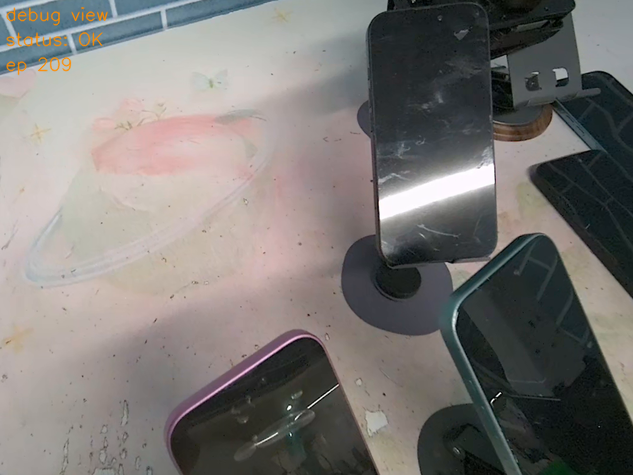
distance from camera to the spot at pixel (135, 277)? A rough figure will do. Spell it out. thirty-three centimetres
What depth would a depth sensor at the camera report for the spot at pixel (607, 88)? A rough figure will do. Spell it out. fifty-one centimetres
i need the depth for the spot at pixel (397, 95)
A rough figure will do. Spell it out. twenty-nine centimetres
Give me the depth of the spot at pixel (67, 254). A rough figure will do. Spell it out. thirty-three centimetres
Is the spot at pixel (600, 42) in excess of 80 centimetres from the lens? nope
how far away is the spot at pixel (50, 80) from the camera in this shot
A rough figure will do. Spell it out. forty-four centimetres
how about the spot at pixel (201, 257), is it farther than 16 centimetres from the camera yep
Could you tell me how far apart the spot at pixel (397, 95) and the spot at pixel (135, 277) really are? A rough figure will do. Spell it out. twenty-three centimetres
